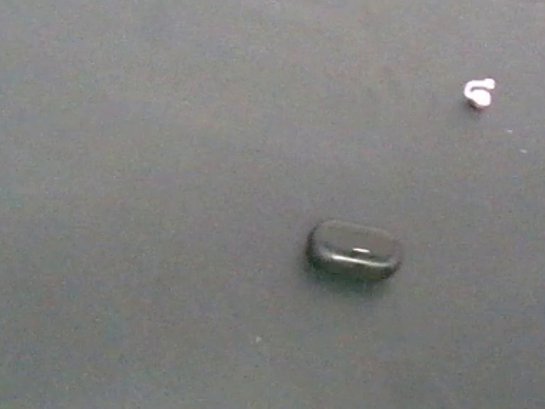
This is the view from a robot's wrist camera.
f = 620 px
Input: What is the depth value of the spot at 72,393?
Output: ~341mm.
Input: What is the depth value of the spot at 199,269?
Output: ~403mm.
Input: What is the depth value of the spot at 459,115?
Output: ~551mm.
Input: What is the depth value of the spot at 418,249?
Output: ~454mm.
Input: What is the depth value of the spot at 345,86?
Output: ~537mm.
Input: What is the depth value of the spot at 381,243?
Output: ~422mm.
